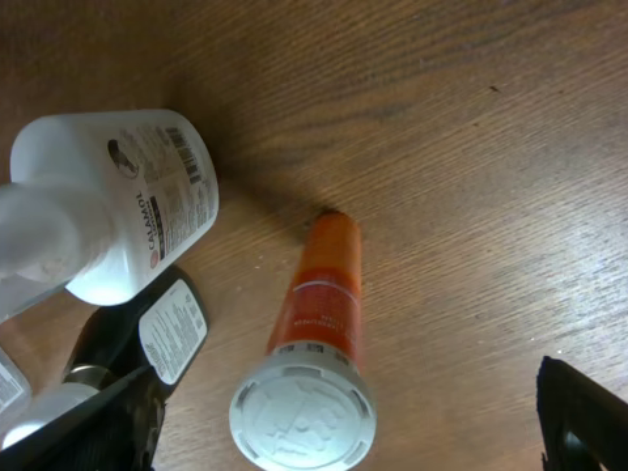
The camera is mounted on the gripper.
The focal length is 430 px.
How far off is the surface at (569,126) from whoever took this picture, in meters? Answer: 0.194 meters or so.
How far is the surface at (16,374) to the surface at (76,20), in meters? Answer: Close to 0.208 meters.
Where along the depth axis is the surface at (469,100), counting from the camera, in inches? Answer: 7.7 inches, roughly.
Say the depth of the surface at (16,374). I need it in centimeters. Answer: It's about 26.4 centimeters away.
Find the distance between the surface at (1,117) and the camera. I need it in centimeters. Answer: 22.2 centimeters from the camera.
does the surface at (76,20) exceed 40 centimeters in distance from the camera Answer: nope
